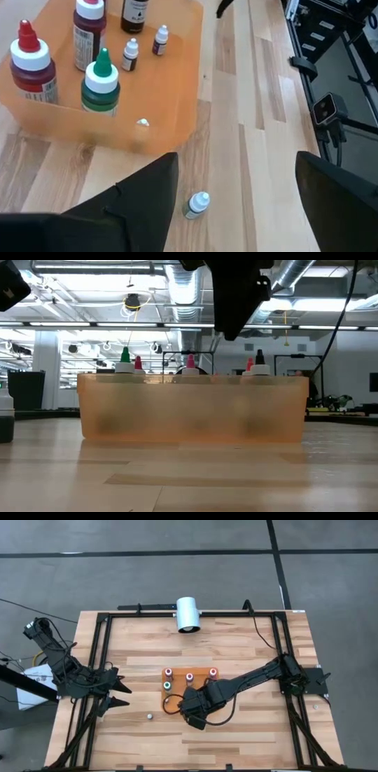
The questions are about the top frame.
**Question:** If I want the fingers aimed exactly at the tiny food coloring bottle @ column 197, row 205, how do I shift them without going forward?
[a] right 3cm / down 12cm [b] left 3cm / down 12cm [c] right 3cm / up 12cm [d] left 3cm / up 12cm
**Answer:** b

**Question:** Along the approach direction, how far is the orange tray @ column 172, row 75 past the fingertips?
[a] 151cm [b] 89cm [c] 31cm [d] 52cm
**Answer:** c

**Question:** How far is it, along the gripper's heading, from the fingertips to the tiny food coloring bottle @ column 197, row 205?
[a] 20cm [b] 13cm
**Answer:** b

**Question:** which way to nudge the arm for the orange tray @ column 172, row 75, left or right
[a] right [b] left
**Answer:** b

